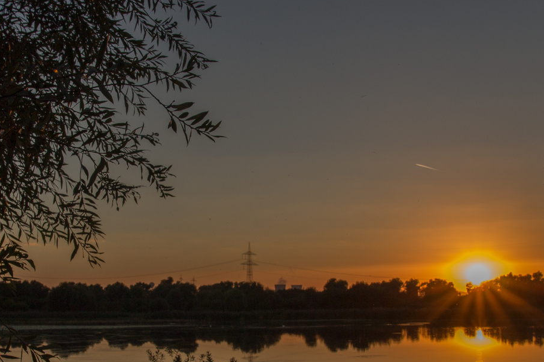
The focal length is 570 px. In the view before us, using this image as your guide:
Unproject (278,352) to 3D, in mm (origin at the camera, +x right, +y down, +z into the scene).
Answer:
(335, 9592, 30821)

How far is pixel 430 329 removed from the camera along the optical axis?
174 feet

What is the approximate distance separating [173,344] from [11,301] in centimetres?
2995

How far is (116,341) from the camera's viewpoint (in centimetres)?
3511

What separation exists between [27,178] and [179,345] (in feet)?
98.7

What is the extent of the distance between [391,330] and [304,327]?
8870mm

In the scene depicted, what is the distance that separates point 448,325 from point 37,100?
62.5 meters

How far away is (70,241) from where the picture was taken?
13.6ft

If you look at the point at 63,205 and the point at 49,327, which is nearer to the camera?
the point at 63,205

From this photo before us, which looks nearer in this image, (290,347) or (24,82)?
(24,82)

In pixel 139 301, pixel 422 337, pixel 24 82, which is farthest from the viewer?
pixel 139 301

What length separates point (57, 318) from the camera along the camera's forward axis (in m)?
59.2

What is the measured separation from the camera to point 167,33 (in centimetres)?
469

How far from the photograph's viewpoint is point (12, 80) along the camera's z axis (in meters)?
2.72

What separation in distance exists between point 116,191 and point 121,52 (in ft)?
3.40

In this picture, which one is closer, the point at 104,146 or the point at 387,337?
the point at 104,146

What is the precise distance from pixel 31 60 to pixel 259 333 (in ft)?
150

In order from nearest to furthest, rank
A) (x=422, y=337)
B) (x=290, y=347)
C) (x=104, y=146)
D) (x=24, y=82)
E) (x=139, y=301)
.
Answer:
1. (x=24, y=82)
2. (x=104, y=146)
3. (x=290, y=347)
4. (x=422, y=337)
5. (x=139, y=301)

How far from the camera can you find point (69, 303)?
1524 inches

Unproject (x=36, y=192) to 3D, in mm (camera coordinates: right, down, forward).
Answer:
(-1654, 82, 3956)

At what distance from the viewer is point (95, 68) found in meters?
2.34

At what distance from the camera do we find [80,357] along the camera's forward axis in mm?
25738

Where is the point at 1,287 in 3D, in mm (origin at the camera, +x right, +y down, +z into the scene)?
(-1879, 738, 3852)
